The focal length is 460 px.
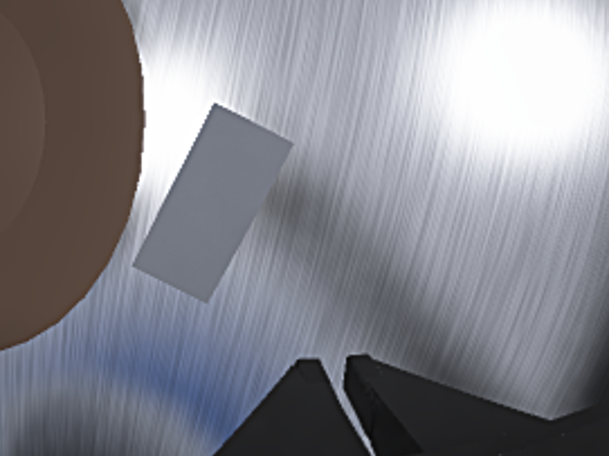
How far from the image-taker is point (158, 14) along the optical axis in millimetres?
199

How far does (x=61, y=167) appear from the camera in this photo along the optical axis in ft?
0.655

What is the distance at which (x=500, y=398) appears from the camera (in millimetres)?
285

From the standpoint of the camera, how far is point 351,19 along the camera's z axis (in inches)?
8.46

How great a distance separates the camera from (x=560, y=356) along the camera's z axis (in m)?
0.287

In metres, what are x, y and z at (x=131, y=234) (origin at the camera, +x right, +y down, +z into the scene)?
(-0.088, 0.004, 0.221)

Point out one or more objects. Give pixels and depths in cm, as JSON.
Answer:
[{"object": "block", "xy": [212, 203], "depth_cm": 19.2}]

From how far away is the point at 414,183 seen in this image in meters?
0.239

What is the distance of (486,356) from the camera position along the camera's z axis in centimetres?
27.4

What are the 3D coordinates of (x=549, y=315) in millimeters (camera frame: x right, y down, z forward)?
(166, 59, 276)

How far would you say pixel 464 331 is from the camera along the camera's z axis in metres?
0.266
